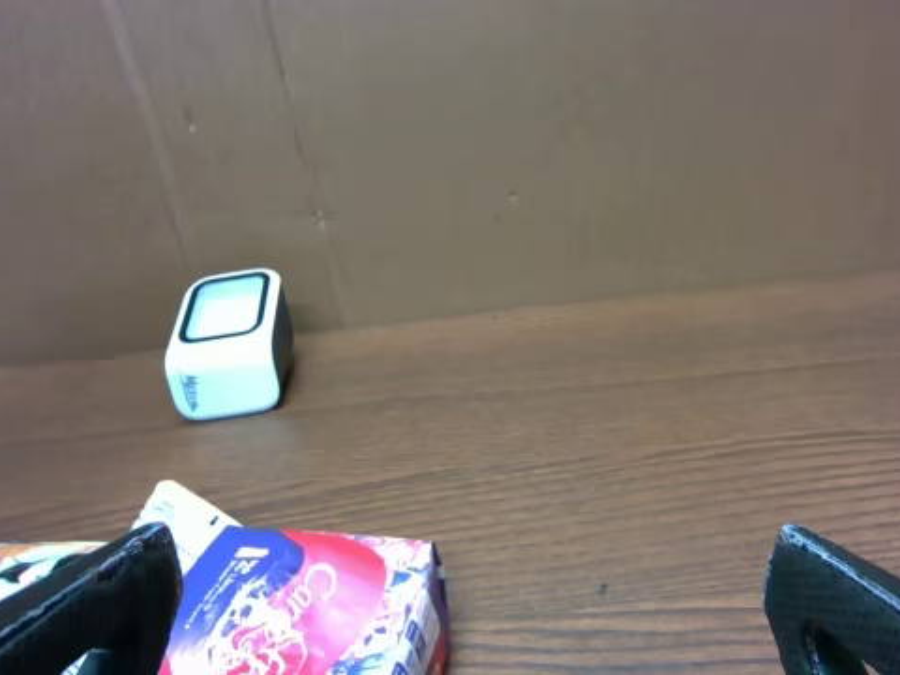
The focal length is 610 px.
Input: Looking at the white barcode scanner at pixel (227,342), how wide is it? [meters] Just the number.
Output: 0.103
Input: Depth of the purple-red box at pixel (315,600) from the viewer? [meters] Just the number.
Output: 0.252
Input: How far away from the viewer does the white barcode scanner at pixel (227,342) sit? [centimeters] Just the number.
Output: 50.5
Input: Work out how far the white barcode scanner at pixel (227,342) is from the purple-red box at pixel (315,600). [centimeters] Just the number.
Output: 30.6
